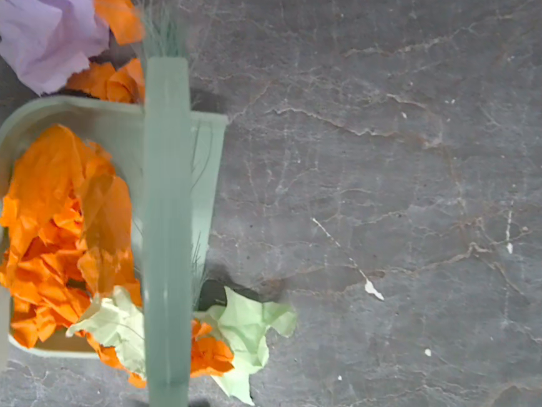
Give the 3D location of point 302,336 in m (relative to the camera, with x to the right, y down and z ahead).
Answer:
(0.017, 0.081, 0.284)

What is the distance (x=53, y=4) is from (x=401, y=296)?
0.265 metres

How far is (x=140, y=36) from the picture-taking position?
0.759ft

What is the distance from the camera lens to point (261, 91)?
0.829 ft

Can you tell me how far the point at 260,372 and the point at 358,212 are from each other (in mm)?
116

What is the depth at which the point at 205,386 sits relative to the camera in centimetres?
27.7

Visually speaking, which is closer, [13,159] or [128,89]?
[13,159]

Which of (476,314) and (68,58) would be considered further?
(476,314)

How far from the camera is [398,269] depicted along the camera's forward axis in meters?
0.289

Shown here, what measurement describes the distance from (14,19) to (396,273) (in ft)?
0.883

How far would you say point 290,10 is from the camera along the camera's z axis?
0.818 feet

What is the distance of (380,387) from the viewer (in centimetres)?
30.2

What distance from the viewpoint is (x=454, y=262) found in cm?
29.6

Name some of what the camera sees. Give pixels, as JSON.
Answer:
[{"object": "brush", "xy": [168, 227]}]

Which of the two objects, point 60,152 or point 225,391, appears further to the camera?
point 225,391

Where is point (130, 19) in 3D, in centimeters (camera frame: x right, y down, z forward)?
(-8.0, -9.8, 22.7)

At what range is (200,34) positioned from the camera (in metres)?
0.240

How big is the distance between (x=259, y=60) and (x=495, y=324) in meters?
0.217
